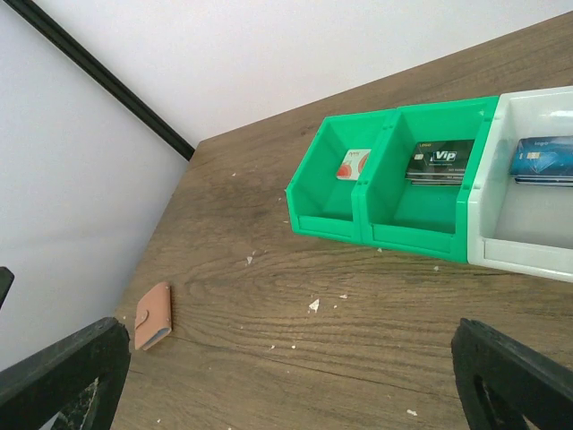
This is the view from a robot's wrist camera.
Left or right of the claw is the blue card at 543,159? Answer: right
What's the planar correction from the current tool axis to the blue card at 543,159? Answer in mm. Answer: 262mm right, 27mm down
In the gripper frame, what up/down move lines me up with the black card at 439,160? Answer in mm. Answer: 53mm down
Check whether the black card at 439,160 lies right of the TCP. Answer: yes
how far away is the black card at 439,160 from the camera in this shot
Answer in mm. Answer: ~441mm
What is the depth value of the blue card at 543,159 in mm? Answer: ~358mm
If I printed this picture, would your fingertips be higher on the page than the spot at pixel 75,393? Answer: yes
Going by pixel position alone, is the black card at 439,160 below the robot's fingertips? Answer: no
